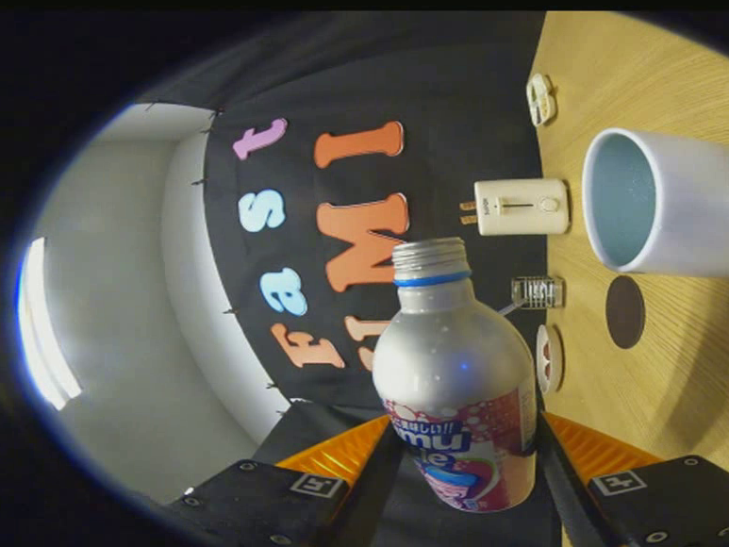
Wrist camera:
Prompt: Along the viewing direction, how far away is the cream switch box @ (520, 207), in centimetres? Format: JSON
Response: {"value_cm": 46.7}

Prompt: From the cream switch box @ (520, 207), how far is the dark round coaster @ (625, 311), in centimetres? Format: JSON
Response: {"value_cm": 28.4}

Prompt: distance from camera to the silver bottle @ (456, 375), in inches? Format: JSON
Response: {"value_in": 3.6}

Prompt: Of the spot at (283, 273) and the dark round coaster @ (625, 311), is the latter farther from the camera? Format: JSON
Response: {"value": false}

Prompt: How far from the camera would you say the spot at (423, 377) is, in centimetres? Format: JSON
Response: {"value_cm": 9.6}

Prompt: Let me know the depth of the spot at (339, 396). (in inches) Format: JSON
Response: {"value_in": 51.2}

